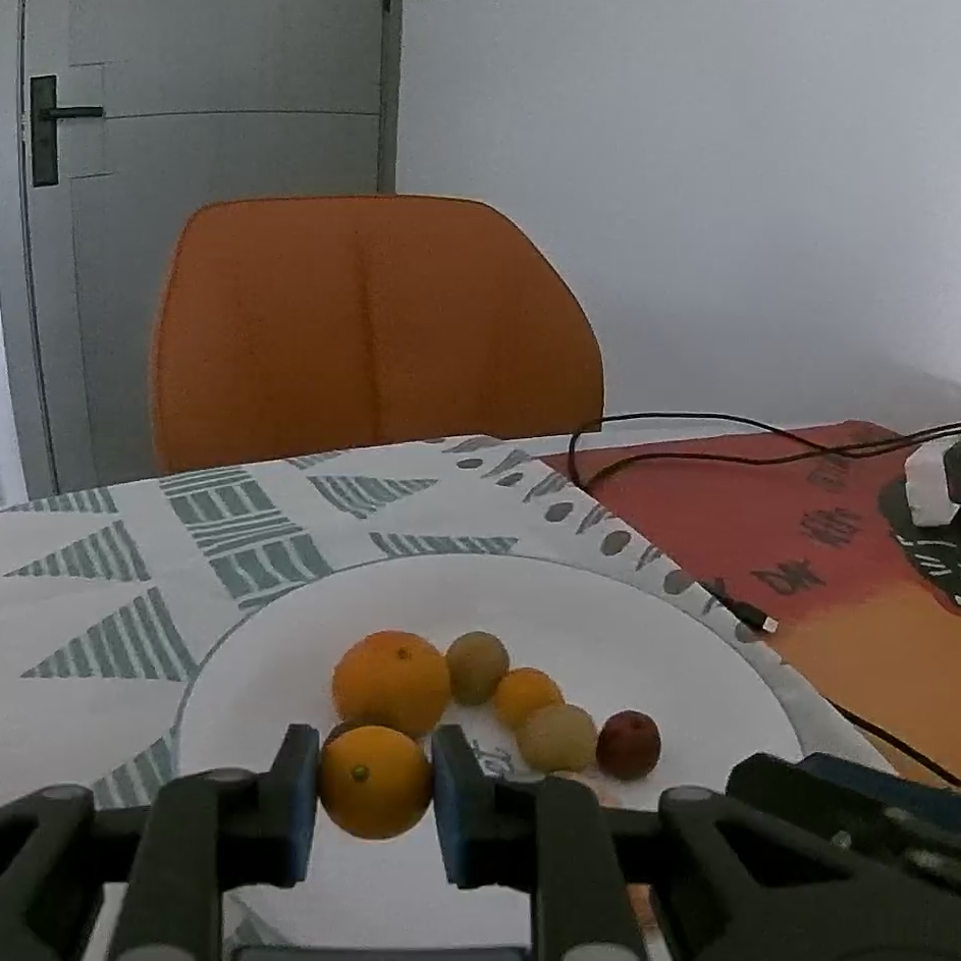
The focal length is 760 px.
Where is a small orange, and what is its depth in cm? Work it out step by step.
Pixel: (526, 690)
Edges: (495, 712), (550, 678)
Size in pixels = √((550 - 495)² + (712 - 678)²) = 65 px
Physical size ≈ 2.4 cm
Depth = focal length × physical size / size in pixels = 760 × 2.4 / 65 = 28.1 cm
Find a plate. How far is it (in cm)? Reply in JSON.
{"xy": [617, 648], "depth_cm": 29.9}
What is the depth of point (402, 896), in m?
0.216
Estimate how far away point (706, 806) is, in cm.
9.1
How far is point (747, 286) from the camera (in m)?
0.858
